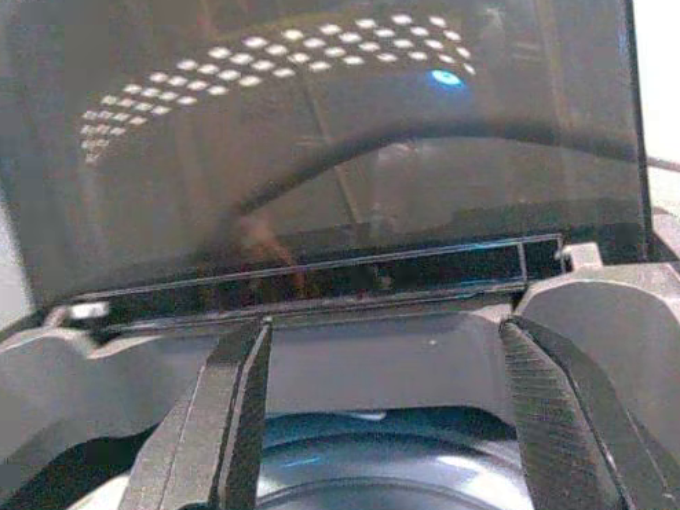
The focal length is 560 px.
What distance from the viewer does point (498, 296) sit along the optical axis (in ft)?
0.914

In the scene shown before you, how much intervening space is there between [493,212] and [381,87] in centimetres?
9.2

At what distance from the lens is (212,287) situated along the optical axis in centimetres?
34.5

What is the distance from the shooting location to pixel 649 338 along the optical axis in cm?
22.4

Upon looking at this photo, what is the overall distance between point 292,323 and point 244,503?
232 millimetres

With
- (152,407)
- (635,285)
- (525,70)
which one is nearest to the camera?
(635,285)

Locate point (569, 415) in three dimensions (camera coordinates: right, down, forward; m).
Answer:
(0.033, 0.023, 0.081)

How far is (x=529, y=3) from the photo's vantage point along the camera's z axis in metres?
0.272

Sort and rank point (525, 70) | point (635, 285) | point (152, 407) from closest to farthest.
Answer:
point (635, 285) → point (525, 70) → point (152, 407)

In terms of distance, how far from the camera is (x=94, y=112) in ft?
1.207

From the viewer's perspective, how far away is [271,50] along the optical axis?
320 mm

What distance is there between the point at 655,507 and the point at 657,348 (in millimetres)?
174

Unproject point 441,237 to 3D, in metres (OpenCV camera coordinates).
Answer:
(0.058, -0.010, 0.321)

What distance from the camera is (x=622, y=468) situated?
7.0 centimetres

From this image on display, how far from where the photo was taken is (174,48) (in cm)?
33.8

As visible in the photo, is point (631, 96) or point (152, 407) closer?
point (631, 96)

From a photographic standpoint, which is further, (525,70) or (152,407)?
(152,407)

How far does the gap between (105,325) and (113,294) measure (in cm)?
2.1

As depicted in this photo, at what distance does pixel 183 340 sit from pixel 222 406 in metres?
0.272

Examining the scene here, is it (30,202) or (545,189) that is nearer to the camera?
(545,189)

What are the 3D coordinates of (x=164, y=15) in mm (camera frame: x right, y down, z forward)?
(-105, -144, 333)

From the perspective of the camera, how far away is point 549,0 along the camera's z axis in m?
0.268

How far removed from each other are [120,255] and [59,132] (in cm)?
9.3
